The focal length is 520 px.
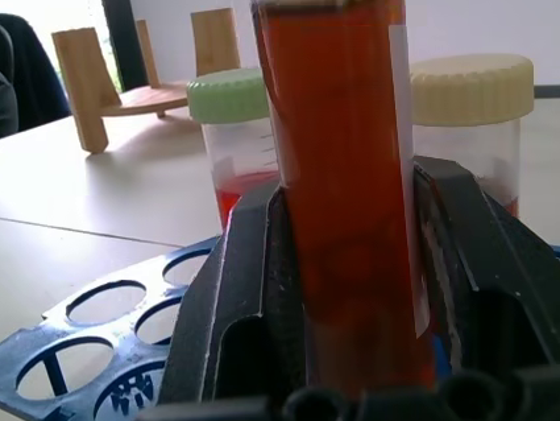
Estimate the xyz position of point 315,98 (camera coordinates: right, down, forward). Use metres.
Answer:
(0.005, -0.017, 0.077)

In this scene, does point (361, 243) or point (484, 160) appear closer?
point (361, 243)

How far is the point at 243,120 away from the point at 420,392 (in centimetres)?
11.1

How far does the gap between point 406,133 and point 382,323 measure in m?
0.033

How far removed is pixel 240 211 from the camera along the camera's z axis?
8.7 cm

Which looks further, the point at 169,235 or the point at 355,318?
the point at 169,235

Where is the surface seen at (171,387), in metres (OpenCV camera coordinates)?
(-0.014, 0.023, 0.068)

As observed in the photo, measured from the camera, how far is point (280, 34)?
0.253ft

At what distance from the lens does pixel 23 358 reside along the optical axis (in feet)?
0.525

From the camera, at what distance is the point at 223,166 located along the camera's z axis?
16.6cm

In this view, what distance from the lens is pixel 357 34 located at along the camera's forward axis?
2.91 inches

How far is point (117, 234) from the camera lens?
362 mm

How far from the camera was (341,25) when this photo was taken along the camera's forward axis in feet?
0.241

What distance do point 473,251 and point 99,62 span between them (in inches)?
22.89

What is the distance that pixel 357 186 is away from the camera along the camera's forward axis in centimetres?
8.1

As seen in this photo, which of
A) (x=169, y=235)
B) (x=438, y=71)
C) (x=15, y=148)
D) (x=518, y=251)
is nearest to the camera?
(x=518, y=251)

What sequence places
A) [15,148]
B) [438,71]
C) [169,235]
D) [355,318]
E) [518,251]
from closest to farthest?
[518,251] → [355,318] → [438,71] → [169,235] → [15,148]

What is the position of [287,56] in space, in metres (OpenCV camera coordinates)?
(0.001, -0.023, 0.077)

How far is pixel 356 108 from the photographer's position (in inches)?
3.03

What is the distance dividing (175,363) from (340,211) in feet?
0.110

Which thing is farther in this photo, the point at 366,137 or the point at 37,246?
the point at 37,246

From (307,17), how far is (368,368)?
6.2 cm

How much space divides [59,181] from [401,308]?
473 millimetres
